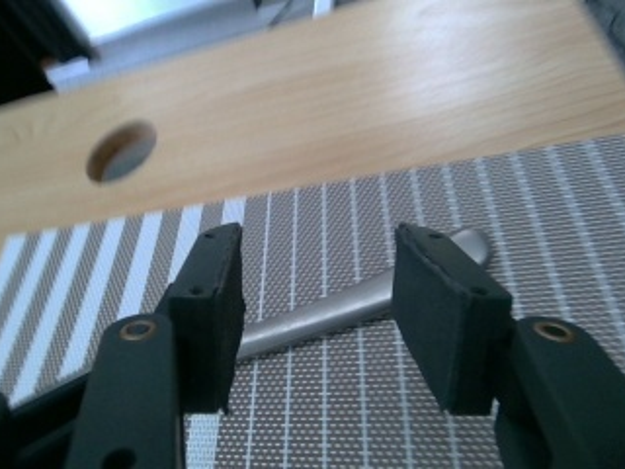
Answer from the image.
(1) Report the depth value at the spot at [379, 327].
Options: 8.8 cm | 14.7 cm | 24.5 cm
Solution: 14.7 cm
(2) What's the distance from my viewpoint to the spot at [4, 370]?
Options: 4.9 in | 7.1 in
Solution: 7.1 in
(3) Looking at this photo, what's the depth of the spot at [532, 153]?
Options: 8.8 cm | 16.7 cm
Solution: 16.7 cm
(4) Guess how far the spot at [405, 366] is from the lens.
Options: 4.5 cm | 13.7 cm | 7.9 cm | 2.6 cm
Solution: 13.7 cm
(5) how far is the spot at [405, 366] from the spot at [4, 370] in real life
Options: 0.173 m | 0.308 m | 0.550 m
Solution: 0.173 m
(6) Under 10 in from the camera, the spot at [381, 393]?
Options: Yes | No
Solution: Yes
